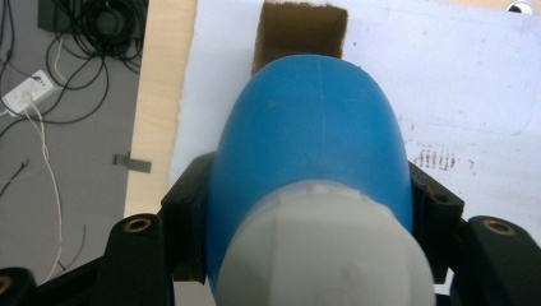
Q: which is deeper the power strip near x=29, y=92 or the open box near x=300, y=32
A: the power strip
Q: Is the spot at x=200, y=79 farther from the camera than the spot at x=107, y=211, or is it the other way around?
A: the spot at x=107, y=211
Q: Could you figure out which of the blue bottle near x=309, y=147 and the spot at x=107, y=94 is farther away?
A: the spot at x=107, y=94
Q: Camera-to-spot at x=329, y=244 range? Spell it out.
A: five centimetres
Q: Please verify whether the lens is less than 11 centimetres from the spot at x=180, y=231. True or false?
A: true
